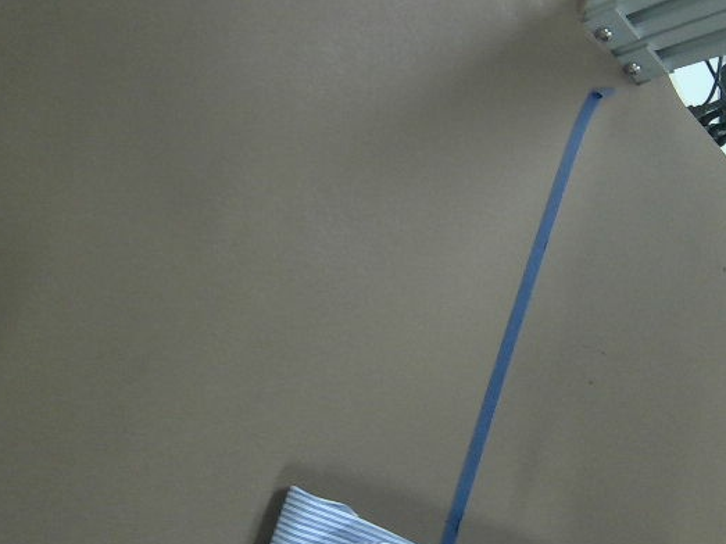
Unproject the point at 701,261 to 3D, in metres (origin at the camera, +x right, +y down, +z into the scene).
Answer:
(0.237, -0.007, 0.460)

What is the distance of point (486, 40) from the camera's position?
13.46 inches

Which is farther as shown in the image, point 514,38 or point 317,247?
point 514,38

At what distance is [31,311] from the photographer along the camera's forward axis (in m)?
0.211

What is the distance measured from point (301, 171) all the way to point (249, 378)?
0.293 ft

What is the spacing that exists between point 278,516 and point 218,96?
0.560ft

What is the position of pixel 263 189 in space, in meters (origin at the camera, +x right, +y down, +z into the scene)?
(-0.041, -0.034, 0.264)

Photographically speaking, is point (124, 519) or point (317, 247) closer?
point (124, 519)

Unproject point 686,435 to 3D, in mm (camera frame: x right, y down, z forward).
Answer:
(216, 109, 440)

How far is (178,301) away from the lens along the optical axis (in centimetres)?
24.1

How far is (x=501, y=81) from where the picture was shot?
0.347 m

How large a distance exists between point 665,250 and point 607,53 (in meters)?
0.134

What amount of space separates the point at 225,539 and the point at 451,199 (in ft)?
0.609

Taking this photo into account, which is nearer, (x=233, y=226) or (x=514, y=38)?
(x=233, y=226)

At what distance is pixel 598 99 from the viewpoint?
0.397 metres

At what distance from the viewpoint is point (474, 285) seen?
0.329 metres

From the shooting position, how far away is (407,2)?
12.27 inches

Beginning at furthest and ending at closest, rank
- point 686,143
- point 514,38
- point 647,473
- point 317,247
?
1. point 686,143
2. point 647,473
3. point 514,38
4. point 317,247

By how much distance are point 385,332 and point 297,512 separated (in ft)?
0.283

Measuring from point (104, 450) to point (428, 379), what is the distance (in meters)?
0.149

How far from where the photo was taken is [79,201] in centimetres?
22.2

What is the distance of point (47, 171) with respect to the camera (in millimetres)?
216

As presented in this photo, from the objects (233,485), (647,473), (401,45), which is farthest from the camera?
(647,473)
